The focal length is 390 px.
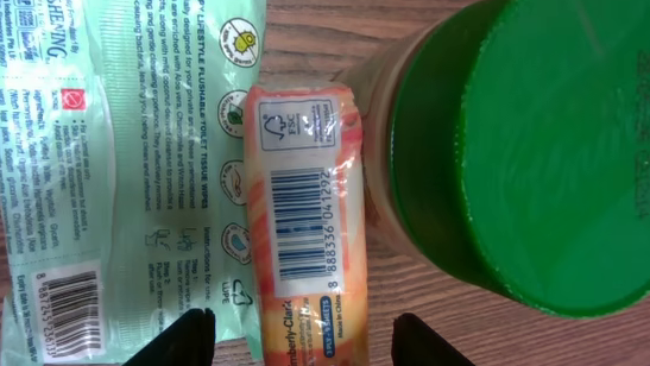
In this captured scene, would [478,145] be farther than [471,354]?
No

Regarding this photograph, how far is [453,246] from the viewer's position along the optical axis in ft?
0.232

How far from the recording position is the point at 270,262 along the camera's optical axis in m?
0.087

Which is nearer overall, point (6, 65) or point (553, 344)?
point (6, 65)

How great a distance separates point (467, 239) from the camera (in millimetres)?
66

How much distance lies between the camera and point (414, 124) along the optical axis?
7.3 centimetres

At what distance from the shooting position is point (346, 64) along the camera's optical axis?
5.65 inches

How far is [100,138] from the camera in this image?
9.7cm

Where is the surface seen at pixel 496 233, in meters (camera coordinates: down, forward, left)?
(0.009, 0.066, -0.029)

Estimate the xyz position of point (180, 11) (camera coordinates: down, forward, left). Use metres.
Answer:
(-0.044, 0.097, 0.037)

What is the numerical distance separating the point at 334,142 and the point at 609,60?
0.173ft

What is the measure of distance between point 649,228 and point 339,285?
63 mm

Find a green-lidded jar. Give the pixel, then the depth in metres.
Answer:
(534, 133), 0.067 metres

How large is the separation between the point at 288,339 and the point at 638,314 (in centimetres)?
21.5

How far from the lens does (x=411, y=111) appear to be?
0.074 meters

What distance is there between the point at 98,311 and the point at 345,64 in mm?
114

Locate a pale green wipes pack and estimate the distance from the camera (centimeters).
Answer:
[106, 156], 9.8 centimeters

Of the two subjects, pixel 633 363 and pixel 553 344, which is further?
pixel 633 363

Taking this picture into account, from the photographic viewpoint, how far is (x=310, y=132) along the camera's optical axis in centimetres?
8.4

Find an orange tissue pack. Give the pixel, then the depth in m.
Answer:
(310, 215), 0.086 m
